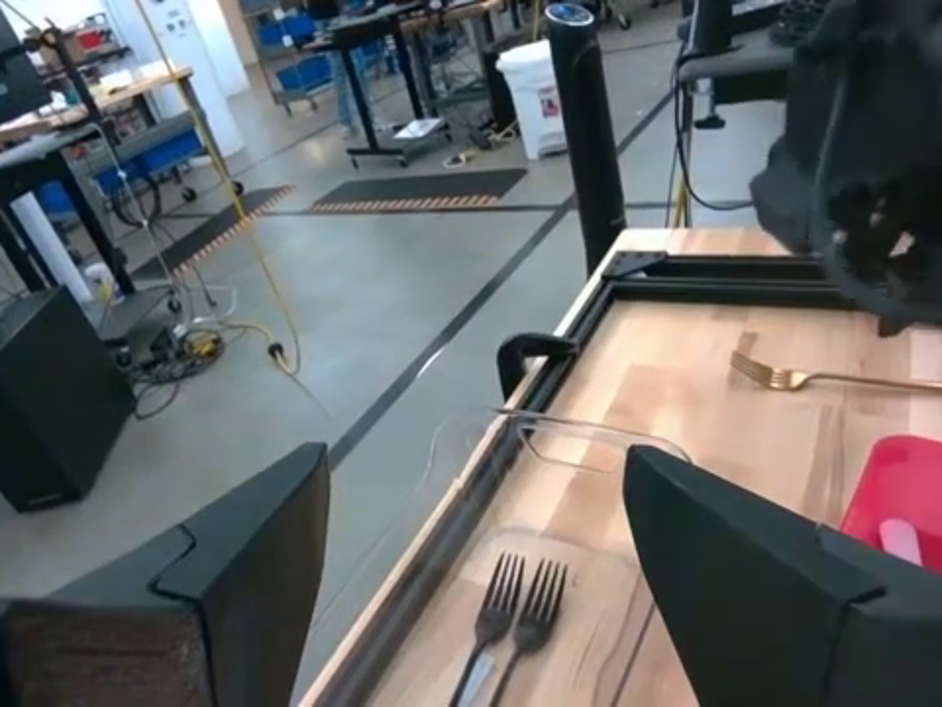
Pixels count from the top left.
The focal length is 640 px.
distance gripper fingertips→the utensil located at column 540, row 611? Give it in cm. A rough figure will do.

34 centimeters

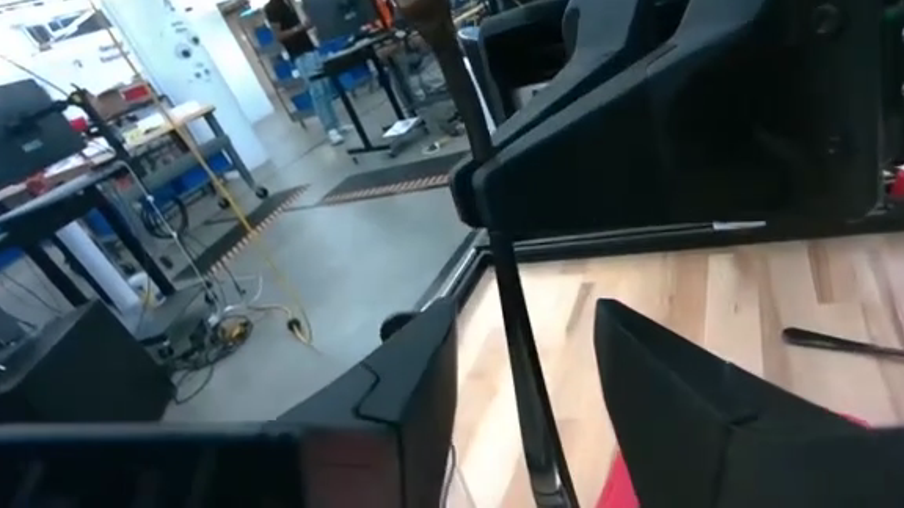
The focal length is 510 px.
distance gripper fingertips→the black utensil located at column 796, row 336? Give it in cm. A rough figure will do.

38 centimeters

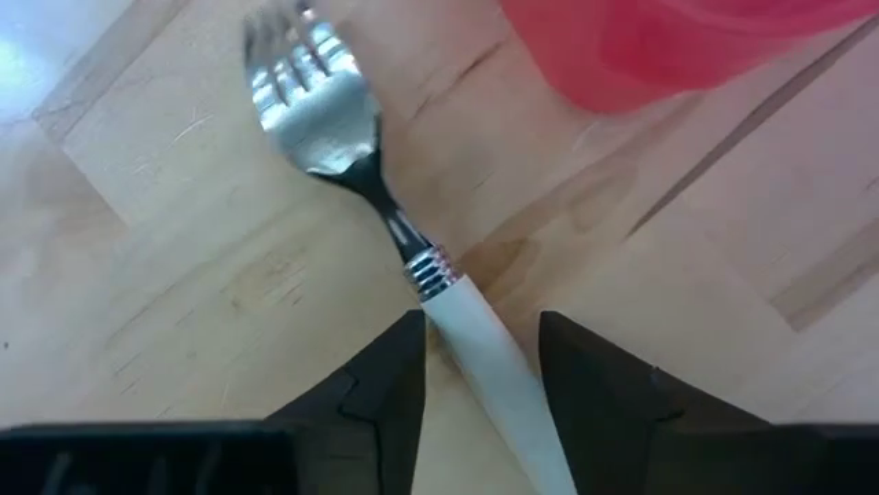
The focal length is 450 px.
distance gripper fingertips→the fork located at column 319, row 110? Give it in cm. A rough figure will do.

6 centimeters

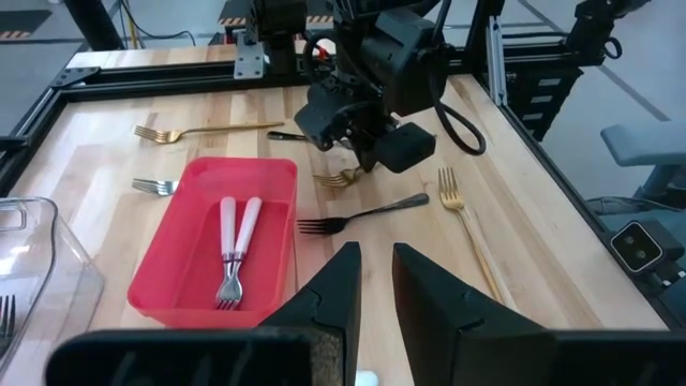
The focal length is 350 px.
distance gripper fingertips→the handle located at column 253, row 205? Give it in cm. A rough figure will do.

34 centimeters

